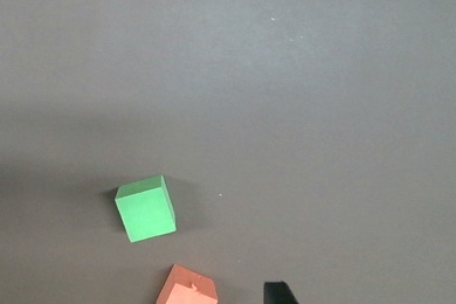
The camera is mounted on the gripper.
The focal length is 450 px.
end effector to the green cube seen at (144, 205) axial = 383 millimetres
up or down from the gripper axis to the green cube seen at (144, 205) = down
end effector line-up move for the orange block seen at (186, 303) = 46 millimetres right; 212 millimetres down
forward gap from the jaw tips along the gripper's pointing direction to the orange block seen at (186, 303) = 384 millimetres
